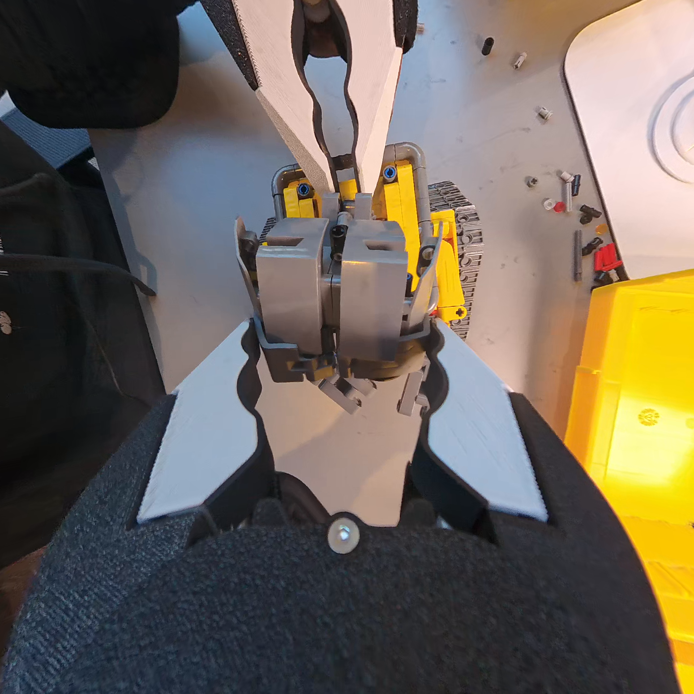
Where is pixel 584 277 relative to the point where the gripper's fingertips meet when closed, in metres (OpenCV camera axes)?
(0.207, -0.046, 0.100)

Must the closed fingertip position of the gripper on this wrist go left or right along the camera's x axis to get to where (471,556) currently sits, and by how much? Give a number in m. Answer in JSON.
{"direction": "right", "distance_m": 0.021}

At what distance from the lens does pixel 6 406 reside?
0.22 m

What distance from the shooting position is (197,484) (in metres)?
0.06

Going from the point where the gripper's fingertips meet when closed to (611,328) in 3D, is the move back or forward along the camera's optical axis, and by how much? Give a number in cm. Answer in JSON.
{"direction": "forward", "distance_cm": 5.5}

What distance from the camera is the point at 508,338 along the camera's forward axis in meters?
0.27

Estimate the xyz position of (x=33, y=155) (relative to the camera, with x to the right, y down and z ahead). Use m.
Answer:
(-0.266, -0.163, 0.247)

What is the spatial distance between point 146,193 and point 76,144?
190mm

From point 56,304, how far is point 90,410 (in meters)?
0.10

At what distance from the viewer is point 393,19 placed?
11.7 centimetres

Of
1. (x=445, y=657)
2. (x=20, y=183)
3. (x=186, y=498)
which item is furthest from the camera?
(x=20, y=183)

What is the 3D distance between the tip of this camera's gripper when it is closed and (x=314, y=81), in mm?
262

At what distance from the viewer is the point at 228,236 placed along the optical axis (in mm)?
293

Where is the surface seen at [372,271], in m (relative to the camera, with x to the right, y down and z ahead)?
(0.009, -0.028, 0.109)

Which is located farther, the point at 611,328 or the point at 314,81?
the point at 314,81

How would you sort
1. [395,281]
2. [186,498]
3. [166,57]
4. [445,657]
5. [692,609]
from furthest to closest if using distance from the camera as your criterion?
1. [166,57]
2. [692,609]
3. [395,281]
4. [186,498]
5. [445,657]

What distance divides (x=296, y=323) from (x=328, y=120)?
25.1 cm

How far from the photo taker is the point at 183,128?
290 mm

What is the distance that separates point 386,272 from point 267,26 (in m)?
0.11

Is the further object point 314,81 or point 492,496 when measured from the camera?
point 314,81

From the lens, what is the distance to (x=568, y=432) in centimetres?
23.8

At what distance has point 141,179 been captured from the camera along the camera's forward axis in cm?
30.0

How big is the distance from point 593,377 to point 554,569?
223 mm

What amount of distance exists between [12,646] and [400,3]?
0.21m

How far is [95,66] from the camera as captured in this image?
0.27 metres

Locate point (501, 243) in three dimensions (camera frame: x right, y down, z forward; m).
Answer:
(0.138, -0.092, 0.260)
